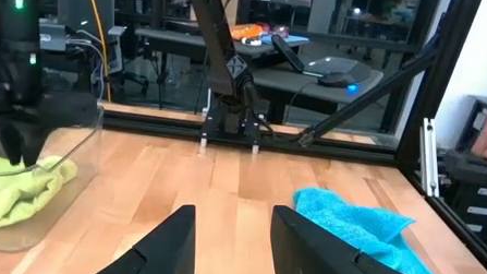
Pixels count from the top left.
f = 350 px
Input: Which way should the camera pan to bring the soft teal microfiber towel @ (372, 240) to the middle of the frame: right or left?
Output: Right
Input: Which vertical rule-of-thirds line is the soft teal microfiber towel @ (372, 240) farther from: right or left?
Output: Left
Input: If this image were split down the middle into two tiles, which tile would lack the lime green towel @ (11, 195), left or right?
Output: Right
